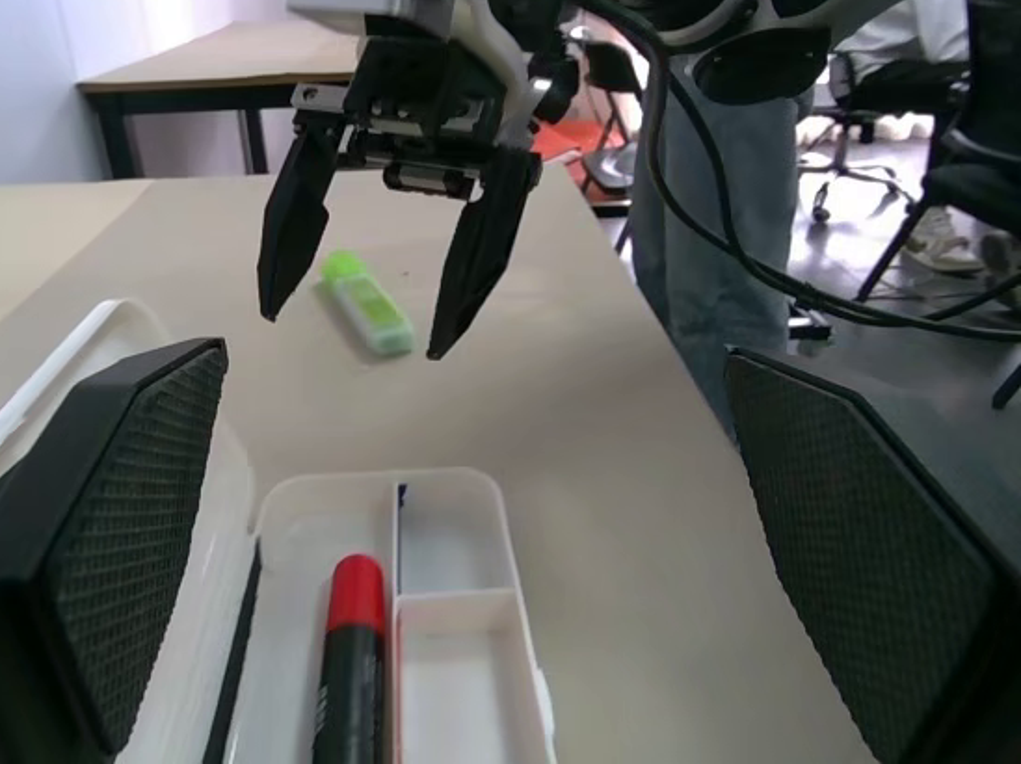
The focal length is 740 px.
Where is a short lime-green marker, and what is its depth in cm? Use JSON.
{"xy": [365, 296], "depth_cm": 43.4}
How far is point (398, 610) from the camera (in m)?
0.22
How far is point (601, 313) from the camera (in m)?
0.42
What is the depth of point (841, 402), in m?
0.07
